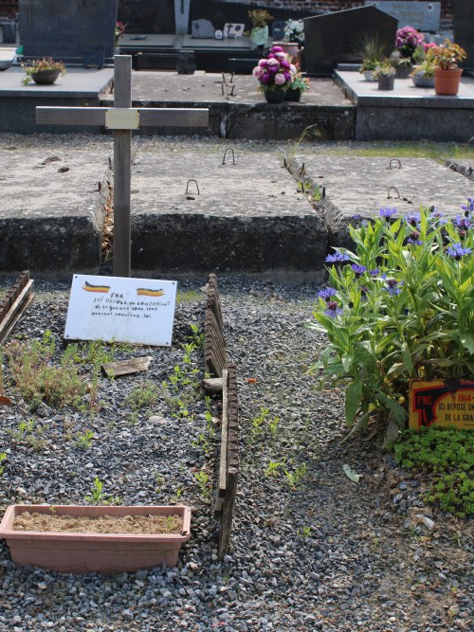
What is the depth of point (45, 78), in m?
9.852
